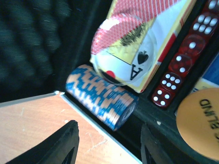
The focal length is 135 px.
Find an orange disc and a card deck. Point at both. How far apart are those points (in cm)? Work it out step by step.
Orange disc: at (200, 126), depth ≈ 9.0 cm
Card deck: at (154, 41), depth ≈ 10.3 cm
Gap in the image plane ≈ 6.8 cm
Depth gap = 10.3 − 9.0 = 1.3 cm
Total distance = √(gap in the image plane² + depth gap²) = √(6.8² + 1.3²) = 6.9 cm
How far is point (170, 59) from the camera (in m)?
0.111
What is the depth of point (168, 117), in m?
0.117
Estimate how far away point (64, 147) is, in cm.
6.7
